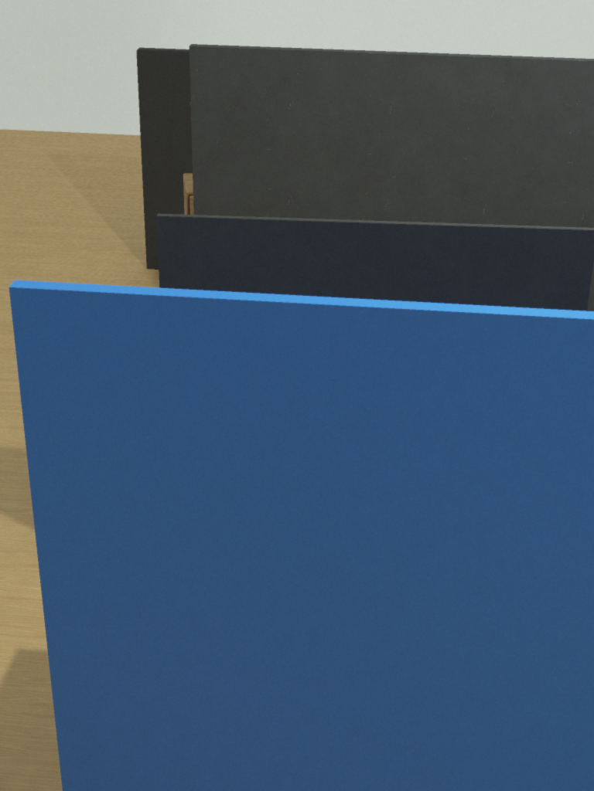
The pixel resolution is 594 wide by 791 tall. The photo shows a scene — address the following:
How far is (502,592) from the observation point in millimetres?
1363

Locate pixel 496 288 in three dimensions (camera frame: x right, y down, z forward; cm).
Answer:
(27.5, -14.7, 163.5)

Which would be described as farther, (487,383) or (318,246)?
(318,246)

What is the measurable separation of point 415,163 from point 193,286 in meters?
0.710

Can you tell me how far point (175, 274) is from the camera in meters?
1.652

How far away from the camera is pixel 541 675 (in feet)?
4.638

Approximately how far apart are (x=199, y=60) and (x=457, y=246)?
785 mm

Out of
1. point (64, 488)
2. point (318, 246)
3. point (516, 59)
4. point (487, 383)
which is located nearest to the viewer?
point (487, 383)

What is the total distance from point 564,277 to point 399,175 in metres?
0.666

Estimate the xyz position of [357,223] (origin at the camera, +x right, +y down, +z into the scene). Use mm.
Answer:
(82, -232, 1603)

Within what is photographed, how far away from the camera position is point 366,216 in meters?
2.259

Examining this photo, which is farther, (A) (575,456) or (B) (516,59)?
(B) (516,59)

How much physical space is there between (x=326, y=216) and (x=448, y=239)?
0.689 metres

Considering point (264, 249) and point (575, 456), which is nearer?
point (575, 456)

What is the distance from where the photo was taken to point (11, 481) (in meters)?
3.271

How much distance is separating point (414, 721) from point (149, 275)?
3338mm

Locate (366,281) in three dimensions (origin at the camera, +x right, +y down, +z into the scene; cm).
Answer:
(9.6, -15.8, 164.1)

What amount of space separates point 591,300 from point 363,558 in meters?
1.115

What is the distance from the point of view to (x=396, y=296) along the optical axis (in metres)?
1.649

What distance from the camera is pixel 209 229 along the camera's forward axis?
5.308 ft

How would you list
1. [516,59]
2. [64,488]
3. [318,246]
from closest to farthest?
[64,488] → [318,246] → [516,59]

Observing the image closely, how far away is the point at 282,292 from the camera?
1656 millimetres

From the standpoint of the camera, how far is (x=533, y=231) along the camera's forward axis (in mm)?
1594
